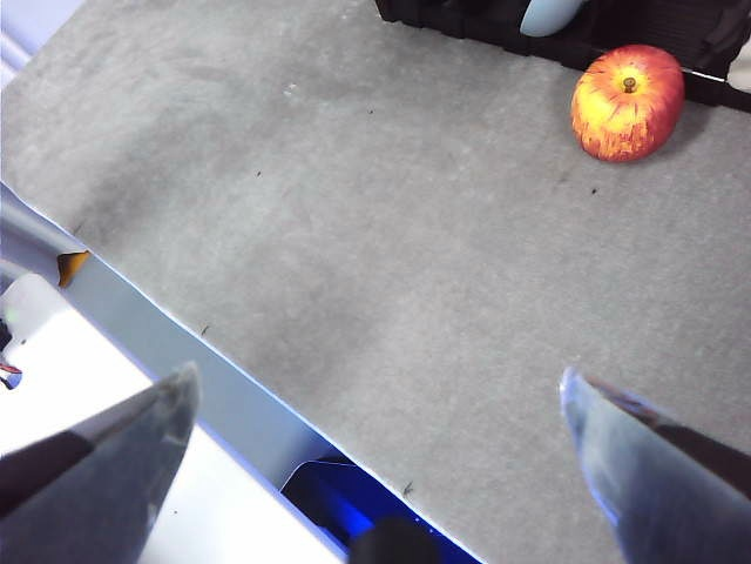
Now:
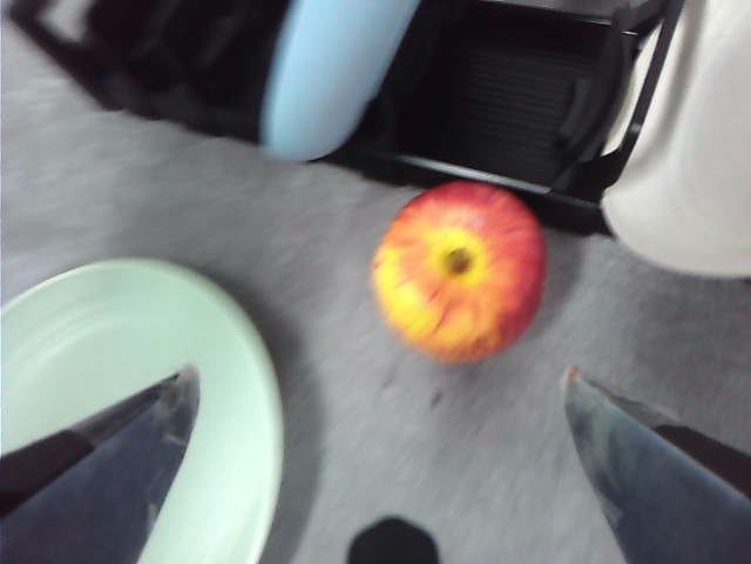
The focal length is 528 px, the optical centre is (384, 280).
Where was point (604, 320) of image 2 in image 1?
[717, 153]
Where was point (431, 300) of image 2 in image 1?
[610, 100]
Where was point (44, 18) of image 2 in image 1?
out of view
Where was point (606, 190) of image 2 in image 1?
[730, 69]
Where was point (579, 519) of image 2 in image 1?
[678, 256]
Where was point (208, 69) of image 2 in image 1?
out of view
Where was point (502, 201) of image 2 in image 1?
[662, 53]
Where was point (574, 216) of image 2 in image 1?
[707, 92]
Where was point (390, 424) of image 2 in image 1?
[560, 202]
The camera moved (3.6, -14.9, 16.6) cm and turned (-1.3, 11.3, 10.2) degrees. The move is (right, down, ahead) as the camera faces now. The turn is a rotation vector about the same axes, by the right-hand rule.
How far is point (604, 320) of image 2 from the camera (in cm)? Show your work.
Match in image 1: (717, 153)
Lens distortion: small
Without the rotation = (717, 153) rotated by (1.3, -11.3, -10.2) degrees = (563, 109)
Parallax in y = 109 - 320 = -211 px
Pixels from centre = 109 - 280 = -171 px
Depth = (focal length * move down - pixels from centre * move ahead) / parallax = (528 * (-14.9) - (-171) * 16.6) / (-211) = (-7867.2 - (-2838.6)) / (-211) = -5028.6 / (-211) = 23.8 cm
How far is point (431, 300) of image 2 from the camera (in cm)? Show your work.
Match in image 1: (610, 100)
Lens distortion: small
Without the rotation = (610, 100) rotated by (1.3, -11.3, -10.2) degrees = (463, 70)
Parallax in y = 70 - 300 = -230 px
Pixels from centre = 70 - 280 = -210 px
Depth = (focal length * move down - pixels from centre * move ahead) / parallax = (528 * (-14.9) - (-210) * 16.6) / (-230) = (-7867.2 - (-3486)) / (-230) = -4381.2 / (-230) = 19.0 cm
